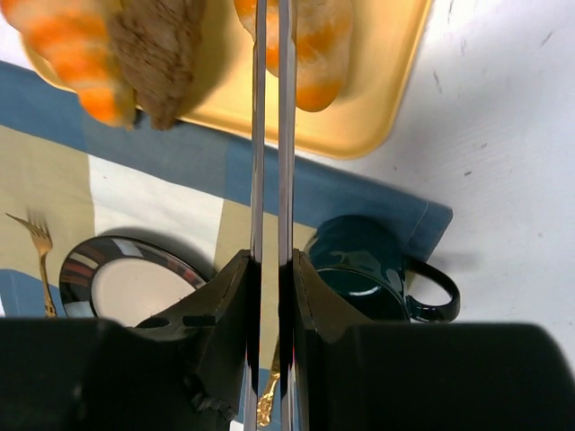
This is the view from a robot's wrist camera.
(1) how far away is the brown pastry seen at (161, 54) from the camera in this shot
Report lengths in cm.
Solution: 21.2 cm.
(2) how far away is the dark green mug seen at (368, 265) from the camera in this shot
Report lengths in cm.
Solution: 22.2 cm.
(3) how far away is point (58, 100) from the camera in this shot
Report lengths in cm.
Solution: 30.9 cm.
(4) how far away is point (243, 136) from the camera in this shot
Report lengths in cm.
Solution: 28.1 cm.
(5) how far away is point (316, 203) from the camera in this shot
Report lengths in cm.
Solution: 29.1 cm.
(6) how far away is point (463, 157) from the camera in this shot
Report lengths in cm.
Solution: 25.2 cm.
